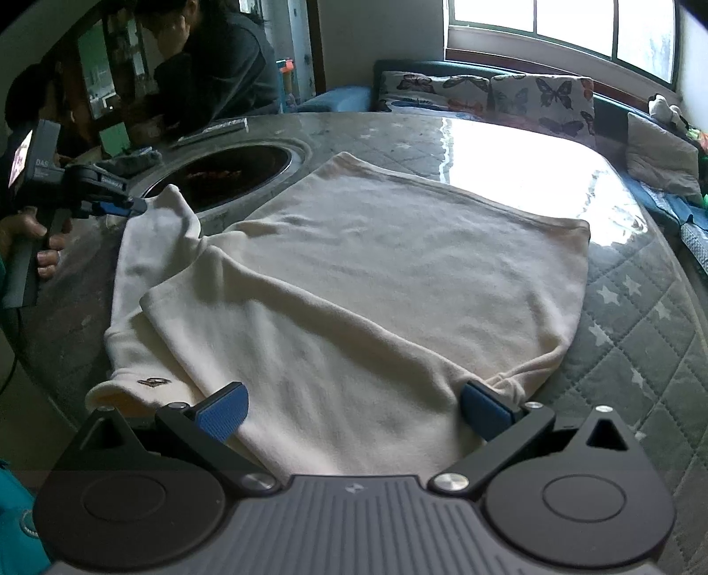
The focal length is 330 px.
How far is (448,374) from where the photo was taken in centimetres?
16.0

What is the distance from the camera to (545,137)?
0.492 m

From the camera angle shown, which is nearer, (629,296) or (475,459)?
(475,459)

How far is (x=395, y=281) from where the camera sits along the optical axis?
217 millimetres

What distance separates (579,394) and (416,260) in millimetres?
143

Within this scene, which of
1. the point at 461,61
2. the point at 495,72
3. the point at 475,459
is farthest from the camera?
the point at 461,61

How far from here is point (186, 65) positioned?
1.884 feet

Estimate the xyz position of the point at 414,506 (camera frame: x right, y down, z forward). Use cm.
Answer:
(1.0, 3.3, 4.7)

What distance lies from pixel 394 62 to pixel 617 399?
2.057m

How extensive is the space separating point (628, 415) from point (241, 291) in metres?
0.254

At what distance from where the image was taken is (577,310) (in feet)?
0.590

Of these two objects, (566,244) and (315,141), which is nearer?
(566,244)

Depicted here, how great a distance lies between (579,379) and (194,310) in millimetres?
245

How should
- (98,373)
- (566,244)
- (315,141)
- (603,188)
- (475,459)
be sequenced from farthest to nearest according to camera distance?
(315,141) → (603,188) → (566,244) → (98,373) → (475,459)

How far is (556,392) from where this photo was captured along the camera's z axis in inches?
6.12

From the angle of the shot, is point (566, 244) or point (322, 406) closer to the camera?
point (322, 406)

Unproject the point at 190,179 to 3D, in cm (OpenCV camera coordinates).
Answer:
(-24.7, -19.6, 42.5)

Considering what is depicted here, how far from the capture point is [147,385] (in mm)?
137

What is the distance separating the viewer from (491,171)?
361 millimetres

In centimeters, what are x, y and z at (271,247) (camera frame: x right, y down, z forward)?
(-6.7, -4.9, 25.5)

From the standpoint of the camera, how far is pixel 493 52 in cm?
171.5

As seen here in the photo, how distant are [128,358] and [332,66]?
2.208 m

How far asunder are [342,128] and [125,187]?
0.381 metres
